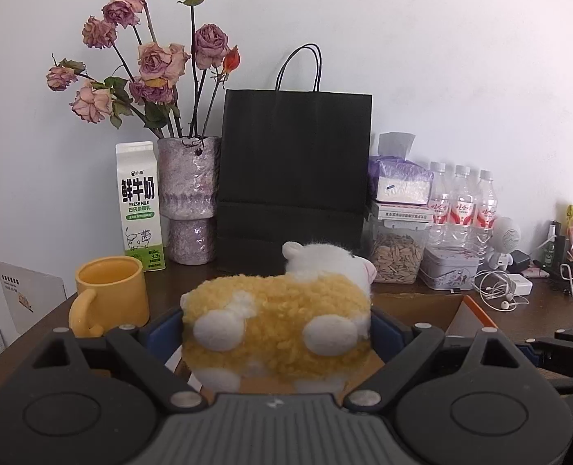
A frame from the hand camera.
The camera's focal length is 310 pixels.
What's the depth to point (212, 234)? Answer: 0.571 metres
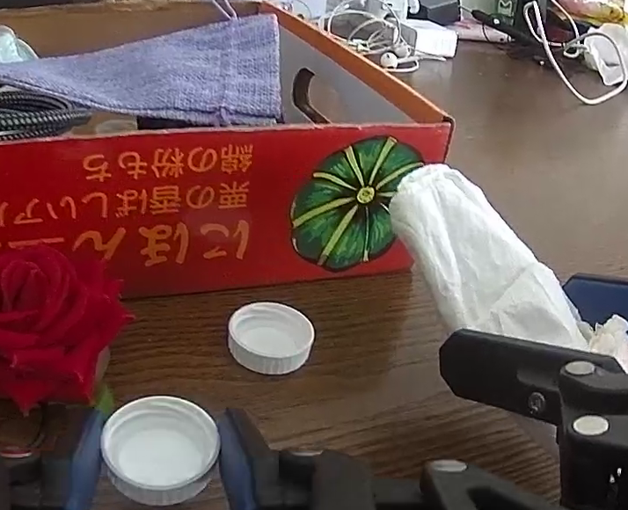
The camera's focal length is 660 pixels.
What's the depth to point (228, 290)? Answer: 0.258 metres
